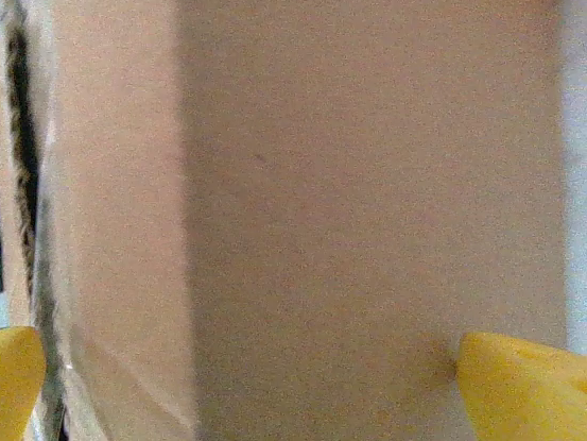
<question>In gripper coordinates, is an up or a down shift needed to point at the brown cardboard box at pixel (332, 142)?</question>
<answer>up</answer>
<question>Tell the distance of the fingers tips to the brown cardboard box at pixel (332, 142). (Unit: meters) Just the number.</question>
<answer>0.050</answer>
